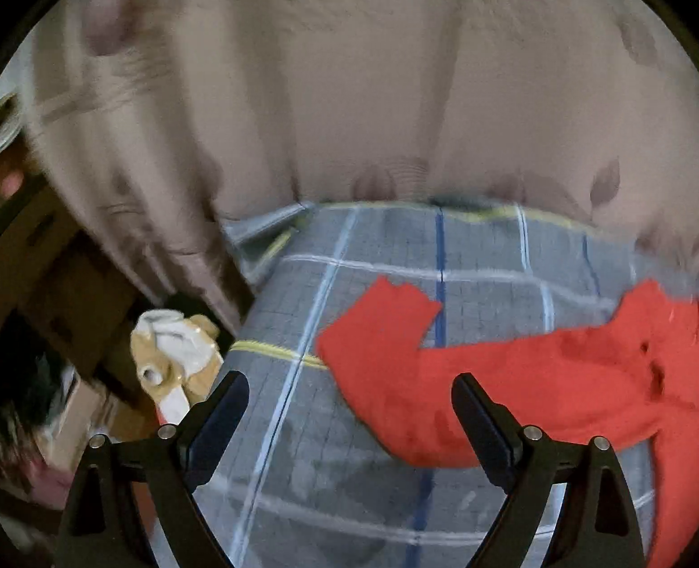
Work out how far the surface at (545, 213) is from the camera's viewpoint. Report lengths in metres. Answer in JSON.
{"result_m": 0.287}
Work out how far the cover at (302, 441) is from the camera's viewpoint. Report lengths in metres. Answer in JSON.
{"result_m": 0.162}
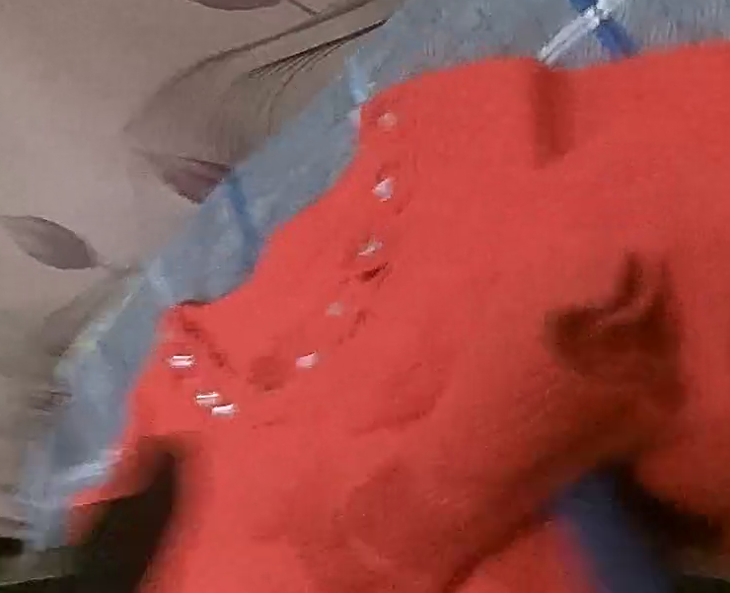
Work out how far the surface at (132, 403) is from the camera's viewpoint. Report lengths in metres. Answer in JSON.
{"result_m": 0.382}
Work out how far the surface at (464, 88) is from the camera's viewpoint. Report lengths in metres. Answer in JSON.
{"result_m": 0.188}
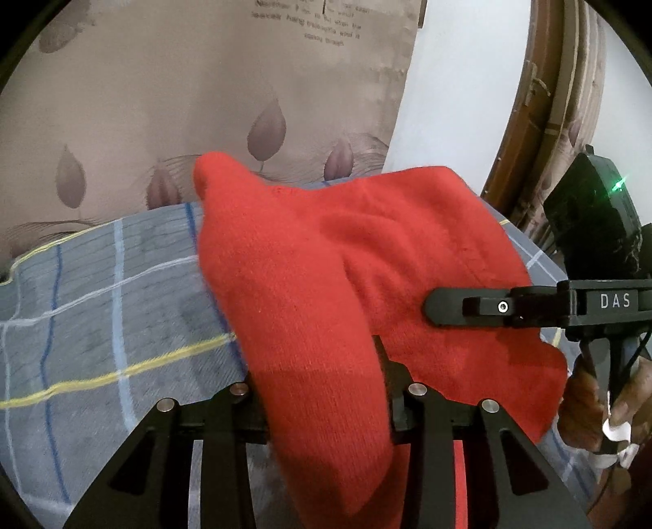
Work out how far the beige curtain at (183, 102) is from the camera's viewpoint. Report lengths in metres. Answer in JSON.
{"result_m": 0.199}
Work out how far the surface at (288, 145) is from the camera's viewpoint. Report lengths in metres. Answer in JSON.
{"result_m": 0.315}
